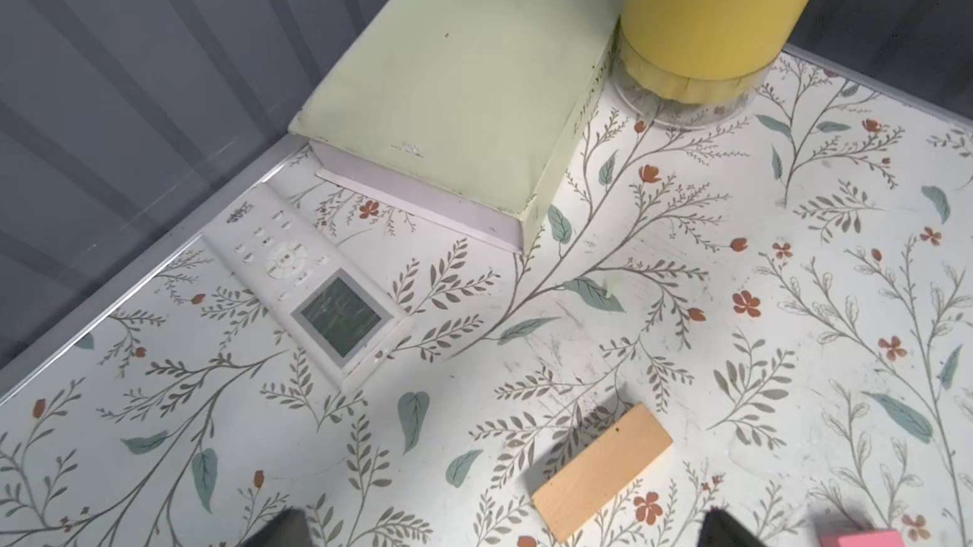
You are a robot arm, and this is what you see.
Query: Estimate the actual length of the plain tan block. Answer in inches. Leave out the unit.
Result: 2.9
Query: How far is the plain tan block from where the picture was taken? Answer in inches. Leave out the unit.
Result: 8.6
